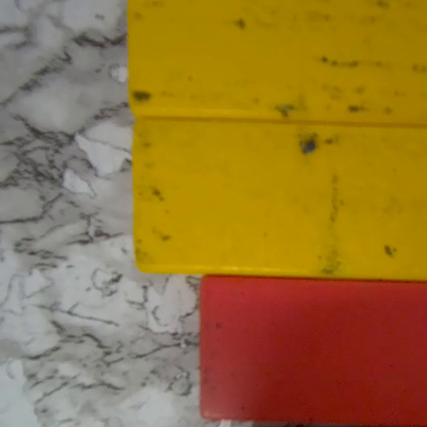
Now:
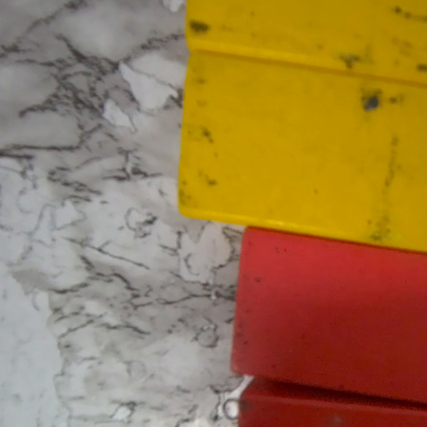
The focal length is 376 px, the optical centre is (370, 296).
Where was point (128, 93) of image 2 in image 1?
[85, 161]
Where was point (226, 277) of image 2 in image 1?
[193, 325]
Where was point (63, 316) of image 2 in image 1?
[38, 381]
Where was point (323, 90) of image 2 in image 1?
[262, 139]
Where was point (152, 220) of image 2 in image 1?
[117, 278]
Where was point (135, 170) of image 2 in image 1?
[98, 232]
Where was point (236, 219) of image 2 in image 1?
[193, 269]
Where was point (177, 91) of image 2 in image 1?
[130, 155]
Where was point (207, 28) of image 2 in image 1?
[149, 95]
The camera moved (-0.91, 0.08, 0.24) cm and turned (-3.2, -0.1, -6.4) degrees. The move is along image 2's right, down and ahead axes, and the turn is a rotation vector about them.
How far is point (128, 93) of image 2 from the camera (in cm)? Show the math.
Same point in image 1: (85, 161)
Lens distortion: small, but non-square pixels can throw off triangulation
Depth ≈ 8.9 cm
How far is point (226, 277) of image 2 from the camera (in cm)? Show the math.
Same point in image 1: (193, 325)
Lens distortion: small
Without the rotation = (193, 325) rotated by (3.2, 0.1, 6.4) degrees = (193, 284)
Disparity in x = 193 - 226 = -33 px
Pixels from centre = 193 - 370 = -177 px
Depth = (focal length × move right - pixels from centre × move ahead) / disparity = (376 × (-0.91) - (-177) × 0.24) / (-33) = (-342.16 - (-42.48)) / (-33) = -299.68 / (-33) = 9.1 cm
